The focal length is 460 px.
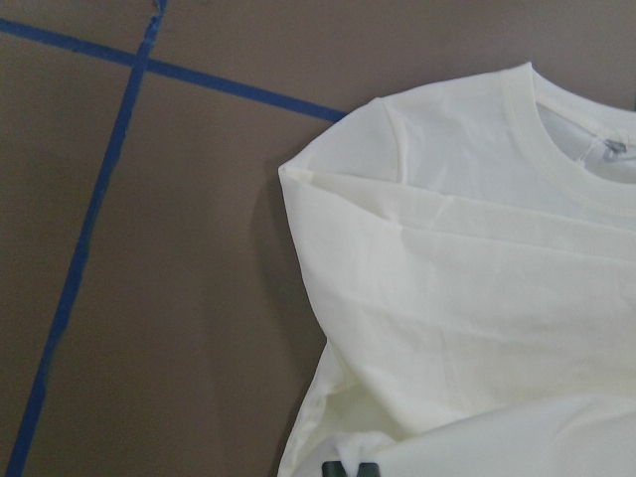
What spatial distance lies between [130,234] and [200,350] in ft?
0.314

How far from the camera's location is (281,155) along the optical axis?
0.348 meters

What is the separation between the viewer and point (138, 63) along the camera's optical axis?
13.57 inches

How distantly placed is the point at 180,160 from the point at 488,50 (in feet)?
0.864

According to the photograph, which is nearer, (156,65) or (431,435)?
(431,435)

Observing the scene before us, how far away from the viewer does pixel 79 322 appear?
31.6 cm

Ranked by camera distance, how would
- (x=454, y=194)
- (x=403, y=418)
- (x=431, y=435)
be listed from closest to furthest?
(x=431, y=435) → (x=403, y=418) → (x=454, y=194)

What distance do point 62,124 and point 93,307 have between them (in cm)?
13.4

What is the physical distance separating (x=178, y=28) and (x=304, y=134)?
126 mm

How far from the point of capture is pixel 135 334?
1.047 ft

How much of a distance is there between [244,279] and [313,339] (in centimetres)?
6.5

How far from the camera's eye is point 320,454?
0.588 feet

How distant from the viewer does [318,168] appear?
340mm

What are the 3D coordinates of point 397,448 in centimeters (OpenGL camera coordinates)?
(3.2, -8.5, -19.0)

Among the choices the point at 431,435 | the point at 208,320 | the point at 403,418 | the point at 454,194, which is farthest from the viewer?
the point at 454,194

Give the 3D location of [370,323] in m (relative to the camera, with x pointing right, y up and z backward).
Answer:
(0.035, -0.056, -0.317)

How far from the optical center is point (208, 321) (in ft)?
1.069

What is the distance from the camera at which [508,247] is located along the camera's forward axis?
347 millimetres

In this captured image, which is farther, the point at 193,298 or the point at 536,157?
the point at 536,157

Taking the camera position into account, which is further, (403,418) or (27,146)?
(27,146)

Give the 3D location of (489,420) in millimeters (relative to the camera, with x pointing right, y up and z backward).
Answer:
(87, -91, -235)

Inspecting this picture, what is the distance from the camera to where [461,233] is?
0.344 metres

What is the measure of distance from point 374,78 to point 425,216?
11.8 centimetres
